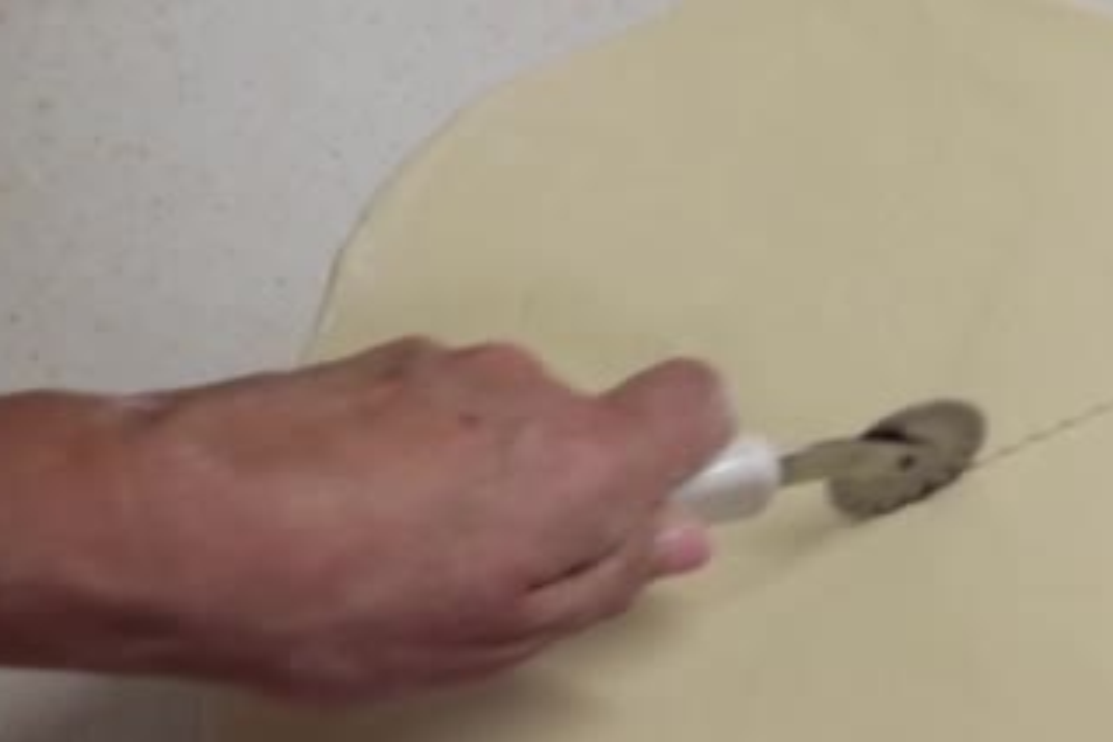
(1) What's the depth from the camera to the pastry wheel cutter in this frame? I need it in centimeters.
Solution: 68
